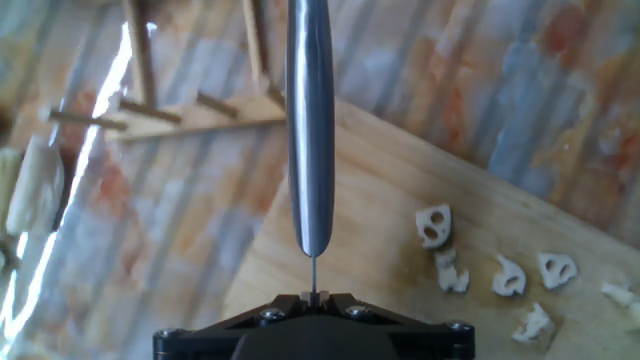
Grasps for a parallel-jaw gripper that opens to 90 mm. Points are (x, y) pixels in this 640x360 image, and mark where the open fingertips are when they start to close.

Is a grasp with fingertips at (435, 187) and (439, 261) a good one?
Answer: Yes

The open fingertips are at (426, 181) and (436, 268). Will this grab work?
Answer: Yes

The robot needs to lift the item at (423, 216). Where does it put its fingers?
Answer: [[410, 253], [457, 196]]

